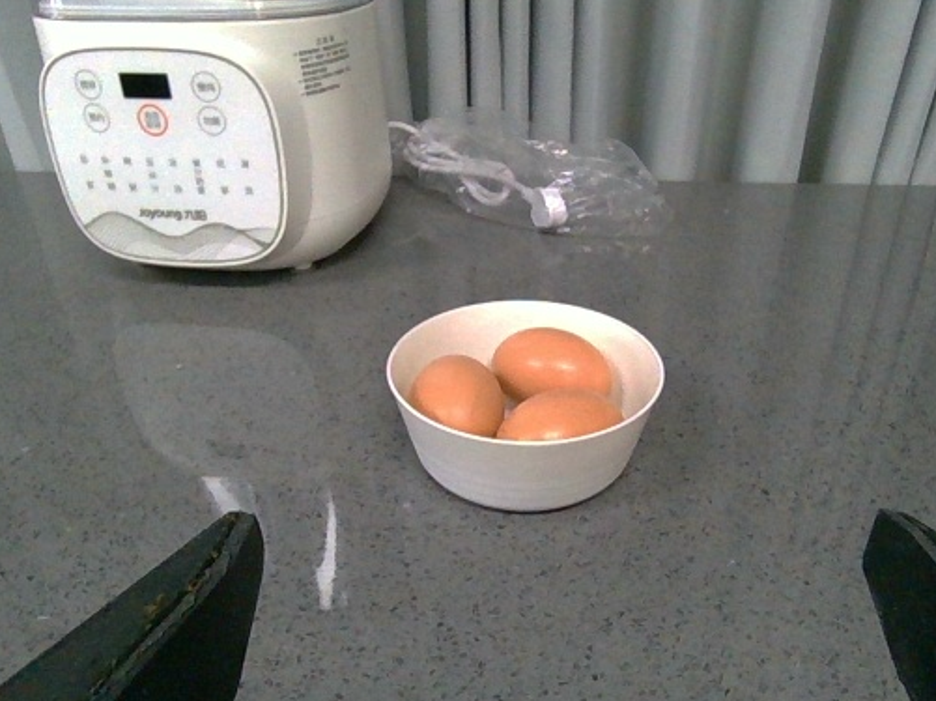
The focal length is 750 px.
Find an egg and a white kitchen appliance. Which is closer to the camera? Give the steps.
Egg: at (456, 393), depth ≈ 31.3 cm
White kitchen appliance: at (212, 90), depth ≈ 42.4 cm
Comparison: 31.3 < 42.4
Closer to the camera: egg
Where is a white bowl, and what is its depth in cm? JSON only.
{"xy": [522, 477], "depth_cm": 28.7}
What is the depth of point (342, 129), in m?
0.48
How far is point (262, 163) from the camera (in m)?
0.44
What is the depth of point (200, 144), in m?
0.44
